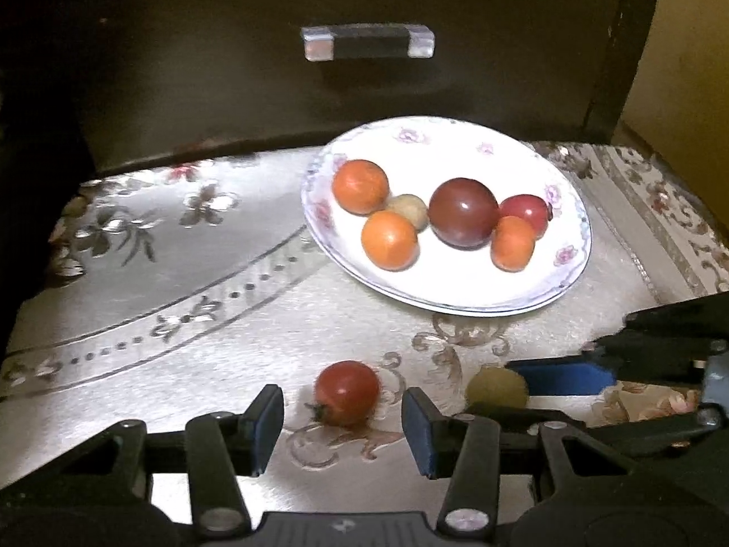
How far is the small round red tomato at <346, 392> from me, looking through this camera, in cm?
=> Roughly 17.6 cm.
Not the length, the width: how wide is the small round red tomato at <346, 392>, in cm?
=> I'd put it at 2.9 cm.
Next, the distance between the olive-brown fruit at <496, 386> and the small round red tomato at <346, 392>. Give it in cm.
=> That's roughly 6.5 cm.
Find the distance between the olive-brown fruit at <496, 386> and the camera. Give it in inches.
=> The camera is 6.6 in from the olive-brown fruit at <496, 386>.
